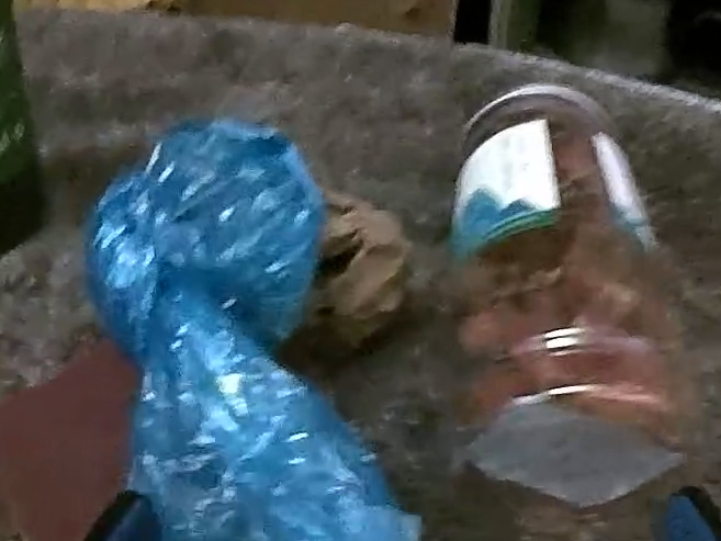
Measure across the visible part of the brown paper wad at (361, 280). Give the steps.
Physical span ~ 3.9 cm
Endpoints: (351, 349), (374, 206)
Span in pixels = sqrt((374 - 351)**2 + (349 - 206)**2) = 145 px
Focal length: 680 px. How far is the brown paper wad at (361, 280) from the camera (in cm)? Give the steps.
Distance = focal length * physical span / span in pixels = 680 * 3.9 / 145 = 18.3 cm
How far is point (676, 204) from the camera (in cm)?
26.7
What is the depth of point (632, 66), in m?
0.755
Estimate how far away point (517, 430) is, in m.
0.132
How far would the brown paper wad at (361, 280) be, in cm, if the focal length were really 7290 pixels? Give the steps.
Distance = focal length * physical span / span in pixels = 7290 * 3.9 / 145 = 196.1 cm
